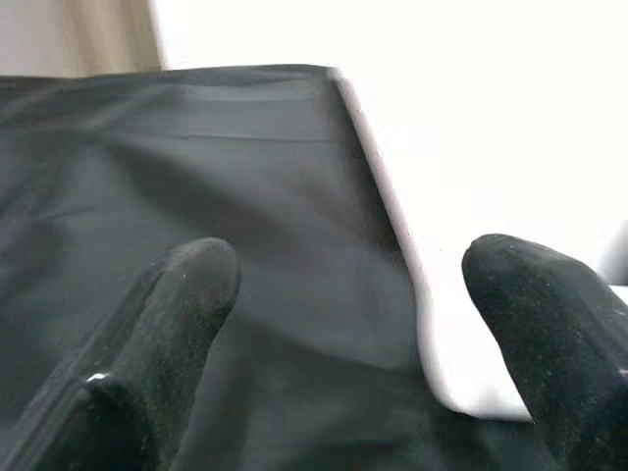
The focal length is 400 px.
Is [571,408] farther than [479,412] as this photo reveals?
No

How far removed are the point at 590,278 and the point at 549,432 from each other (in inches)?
1.09

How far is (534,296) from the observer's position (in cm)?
7.4

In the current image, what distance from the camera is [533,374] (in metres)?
0.072

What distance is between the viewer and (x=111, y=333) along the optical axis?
0.200 ft

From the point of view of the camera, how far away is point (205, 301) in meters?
0.079

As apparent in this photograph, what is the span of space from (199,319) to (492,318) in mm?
63

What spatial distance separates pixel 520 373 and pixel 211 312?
0.063 m

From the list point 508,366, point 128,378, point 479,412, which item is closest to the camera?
point 128,378

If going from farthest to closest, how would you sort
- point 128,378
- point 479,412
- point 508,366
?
point 479,412
point 508,366
point 128,378

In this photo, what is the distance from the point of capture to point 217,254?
0.087 m

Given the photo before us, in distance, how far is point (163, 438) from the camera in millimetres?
64

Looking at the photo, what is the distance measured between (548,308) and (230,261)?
0.066 m

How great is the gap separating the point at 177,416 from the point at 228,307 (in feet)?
0.089

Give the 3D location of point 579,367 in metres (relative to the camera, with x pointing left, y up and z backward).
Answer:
(-0.041, -0.021, -0.062)

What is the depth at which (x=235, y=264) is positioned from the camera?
9.6 centimetres

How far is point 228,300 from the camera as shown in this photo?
0.090 meters

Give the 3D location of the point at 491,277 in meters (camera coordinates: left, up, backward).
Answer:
(-0.038, -0.009, -0.087)

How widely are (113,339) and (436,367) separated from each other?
0.356ft

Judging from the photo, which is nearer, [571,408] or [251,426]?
[571,408]

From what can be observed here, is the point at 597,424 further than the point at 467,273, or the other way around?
the point at 467,273

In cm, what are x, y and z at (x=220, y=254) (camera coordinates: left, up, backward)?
(2.2, -0.4, -8.9)

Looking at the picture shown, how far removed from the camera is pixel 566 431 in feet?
0.211
